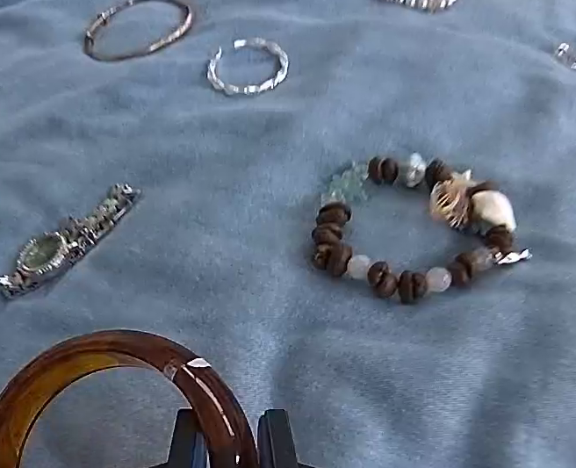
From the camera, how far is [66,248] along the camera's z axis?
203 millimetres

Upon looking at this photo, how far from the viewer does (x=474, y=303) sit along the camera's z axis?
6.28 inches

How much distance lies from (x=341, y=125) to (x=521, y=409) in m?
0.130

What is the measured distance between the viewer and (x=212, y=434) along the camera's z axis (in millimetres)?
107

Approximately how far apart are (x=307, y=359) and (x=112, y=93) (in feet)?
0.583

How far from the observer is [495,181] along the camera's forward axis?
189 millimetres

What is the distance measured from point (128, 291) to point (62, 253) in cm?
3.9

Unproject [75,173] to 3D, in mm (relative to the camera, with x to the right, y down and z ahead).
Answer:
(-94, -29, 230)

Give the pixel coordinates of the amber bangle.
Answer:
(44, 382)

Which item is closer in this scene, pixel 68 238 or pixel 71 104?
pixel 68 238

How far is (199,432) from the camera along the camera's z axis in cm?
10.4

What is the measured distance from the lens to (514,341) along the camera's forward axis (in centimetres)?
15.0

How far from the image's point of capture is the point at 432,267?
0.170 m

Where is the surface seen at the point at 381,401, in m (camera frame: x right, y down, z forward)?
(0.027, 0.046, 0.146)

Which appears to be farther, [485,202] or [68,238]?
[68,238]

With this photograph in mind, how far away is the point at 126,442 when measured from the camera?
149 mm

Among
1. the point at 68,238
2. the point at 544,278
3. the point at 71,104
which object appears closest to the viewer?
the point at 544,278

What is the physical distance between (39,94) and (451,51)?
0.714ft
